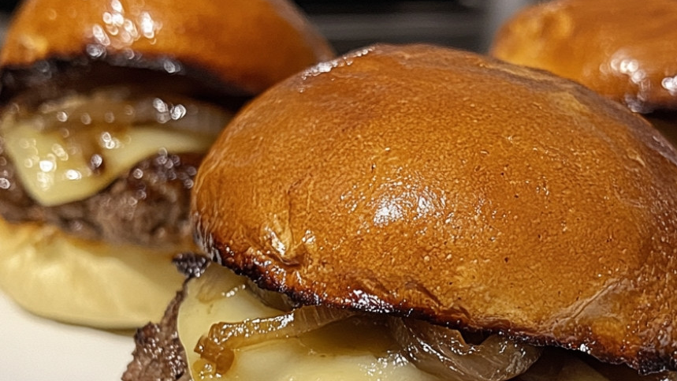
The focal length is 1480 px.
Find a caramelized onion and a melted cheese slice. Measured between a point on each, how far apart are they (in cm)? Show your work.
Caramelized onion: at (262, 332), depth ≈ 23.4 cm
Melted cheese slice: at (347, 367), depth ≈ 23.0 cm
Difference across the image ≈ 1.4 cm
Depth difference = 23.4 − 23.0 = 0.4 cm
Distance = √(difference across the image² + depth difference²) = √(1.4² + 0.4²) = 1.5 cm
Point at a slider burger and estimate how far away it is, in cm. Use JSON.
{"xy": [432, 344], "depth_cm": 22.7}
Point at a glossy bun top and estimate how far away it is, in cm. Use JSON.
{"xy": [472, 207], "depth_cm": 22.0}
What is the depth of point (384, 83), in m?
0.239
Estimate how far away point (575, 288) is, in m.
0.219
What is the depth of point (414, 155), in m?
0.224
